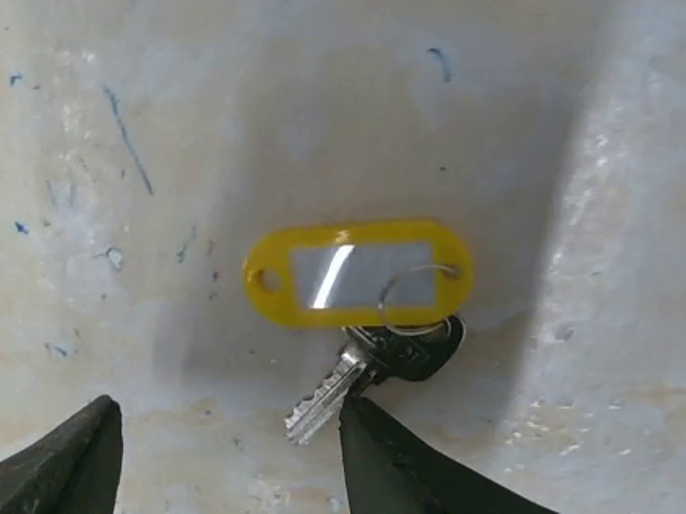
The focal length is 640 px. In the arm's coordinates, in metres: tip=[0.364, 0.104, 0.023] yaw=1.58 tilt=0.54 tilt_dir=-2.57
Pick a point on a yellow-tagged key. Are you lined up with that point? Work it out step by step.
Yellow-tagged key: pixel (401, 271)
Spot straight below the gripper: (247, 387)
Gap right in the picture ≈ 0.034 m
Gap up in the picture ≈ 0.035 m
Picture right, in the arm's axes = (cos(yaw), sin(yaw)) = (cos(1.58), sin(1.58)) = (-0.009, 1.000)
Picture up, in the arm's axes = (-sin(yaw), cos(yaw)) = (-1.000, -0.009)
Move = gap right * picture right + gap up * picture up = 0.034 * (-0.009, 1.000) + 0.035 * (-1.000, -0.009) = (-0.035, 0.034) m
Goal = tip + move = (0.364, 0.104) + (-0.035, 0.034) = (0.329, 0.138) m
Distance to move = sqrt((-0.035)^2 + 0.034^2) = 0.049 m
Lined up (within 0.02 m)? 0.049 >= 0.02, so no
